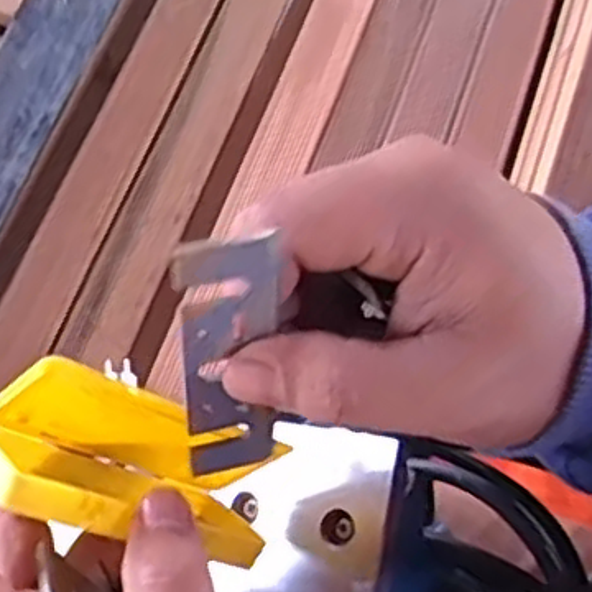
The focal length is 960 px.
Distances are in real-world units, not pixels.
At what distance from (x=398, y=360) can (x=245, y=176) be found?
0.898 meters

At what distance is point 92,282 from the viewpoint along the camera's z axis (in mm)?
1029

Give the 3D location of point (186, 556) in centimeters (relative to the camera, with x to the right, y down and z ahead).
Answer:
(-2.9, 6.9, 25.0)

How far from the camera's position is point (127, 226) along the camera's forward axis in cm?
106.6

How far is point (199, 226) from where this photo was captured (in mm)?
1080

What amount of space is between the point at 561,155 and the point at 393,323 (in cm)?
77.6

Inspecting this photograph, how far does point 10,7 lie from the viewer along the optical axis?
114.6 centimetres

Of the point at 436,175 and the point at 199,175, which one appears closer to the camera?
the point at 436,175

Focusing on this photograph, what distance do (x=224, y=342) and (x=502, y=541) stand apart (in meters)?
0.275

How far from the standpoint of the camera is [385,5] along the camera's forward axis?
127.9cm

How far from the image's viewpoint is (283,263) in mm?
245

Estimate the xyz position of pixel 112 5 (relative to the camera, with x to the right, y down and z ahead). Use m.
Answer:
(-0.221, -0.344, 1.190)

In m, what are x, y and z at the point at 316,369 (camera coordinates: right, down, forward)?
(0.005, 0.019, 0.243)

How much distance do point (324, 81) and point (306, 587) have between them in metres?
0.955

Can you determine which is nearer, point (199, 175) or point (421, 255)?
point (421, 255)

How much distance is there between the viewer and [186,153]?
1113mm

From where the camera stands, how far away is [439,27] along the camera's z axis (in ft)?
4.090

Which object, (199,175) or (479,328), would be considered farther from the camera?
(199,175)

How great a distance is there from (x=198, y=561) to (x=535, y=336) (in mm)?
105

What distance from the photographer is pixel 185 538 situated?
254 mm

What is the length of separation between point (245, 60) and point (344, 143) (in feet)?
0.516
